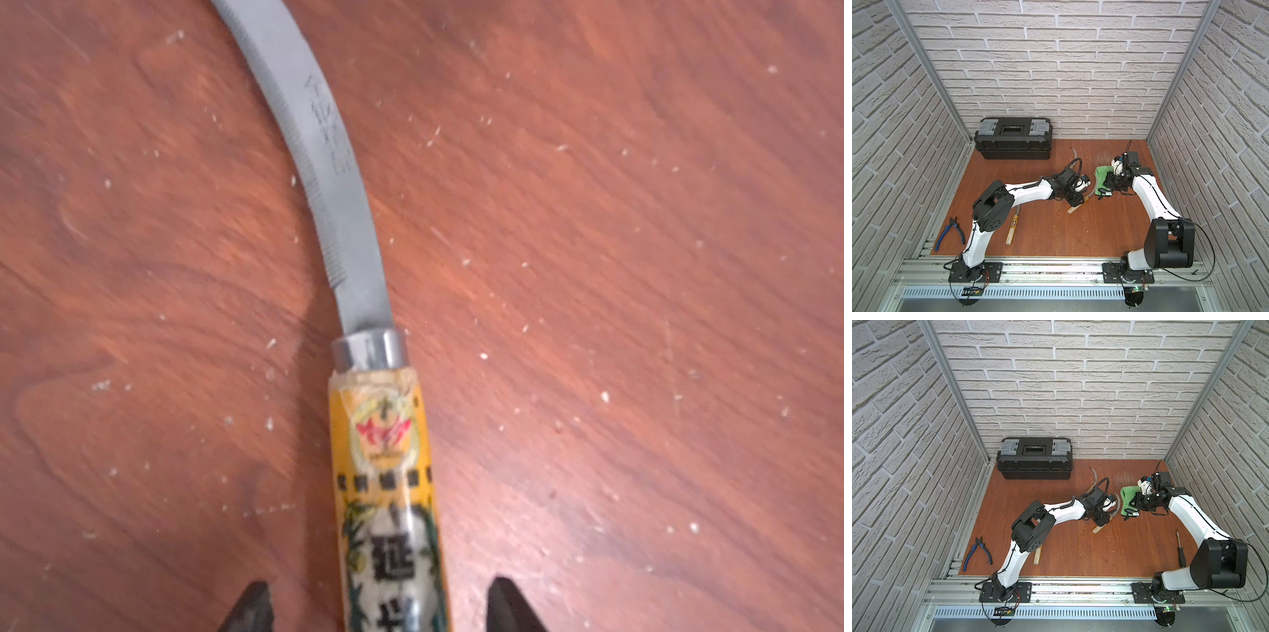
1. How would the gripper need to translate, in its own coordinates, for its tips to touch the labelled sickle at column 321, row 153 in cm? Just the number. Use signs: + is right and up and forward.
(-1.5, 6.3, 6.2)
